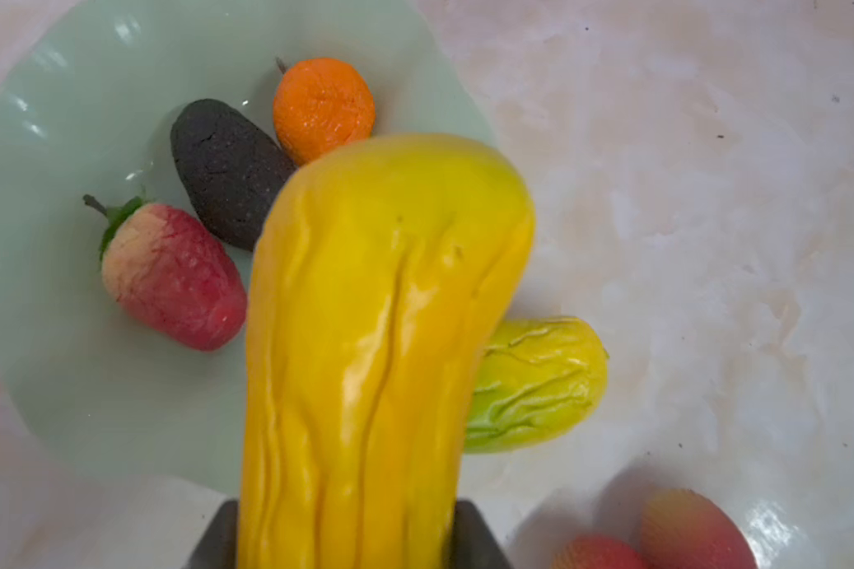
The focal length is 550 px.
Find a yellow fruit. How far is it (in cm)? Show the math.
Position in the image: (400, 226)
Edge pixels: (247, 408), (462, 442)
Size in pixels = sqrt((462 - 247)**2 + (442 - 408)**2) = 218 px
True size ~ 3.0 cm
Depth = focal length * true size / size in pixels = 550 * 3.0 / 218 = 7.6 cm
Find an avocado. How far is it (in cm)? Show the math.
Position in the image: (235, 167)
Edge pixels: (194, 210), (256, 127)
Size in pixels = sqrt((256 - 194)**2 + (210 - 127)**2) = 104 px
True size ~ 4.5 cm
Depth = focal length * true size / size in pixels = 550 * 4.5 / 104 = 23.8 cm
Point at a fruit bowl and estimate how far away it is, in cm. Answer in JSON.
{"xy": [131, 404], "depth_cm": 22.1}
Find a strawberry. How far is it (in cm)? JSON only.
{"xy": [170, 277], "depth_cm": 23.6}
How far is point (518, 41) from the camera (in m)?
0.310
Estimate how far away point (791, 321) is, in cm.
25.4
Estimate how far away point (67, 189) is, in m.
0.262
